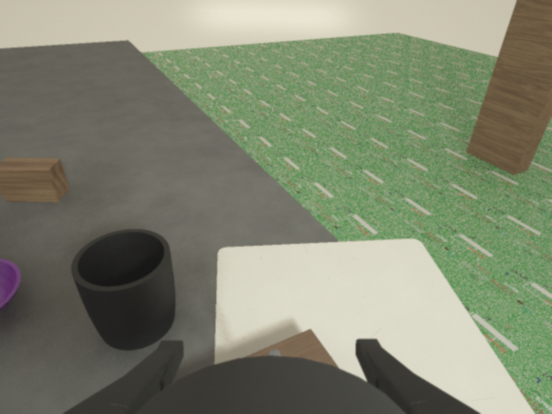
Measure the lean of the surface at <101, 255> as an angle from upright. About 1°.
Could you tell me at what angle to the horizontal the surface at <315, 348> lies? About 0°.
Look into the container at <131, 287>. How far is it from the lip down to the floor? About 65 mm.
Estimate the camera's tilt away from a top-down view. About 56°.
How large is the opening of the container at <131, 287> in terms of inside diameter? About 60 mm.
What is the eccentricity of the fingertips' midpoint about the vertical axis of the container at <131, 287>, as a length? About 164 mm.
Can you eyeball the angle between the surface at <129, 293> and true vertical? About 0°.
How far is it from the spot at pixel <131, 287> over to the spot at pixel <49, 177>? About 262 mm.
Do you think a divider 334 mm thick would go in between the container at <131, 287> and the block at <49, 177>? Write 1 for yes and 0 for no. 0
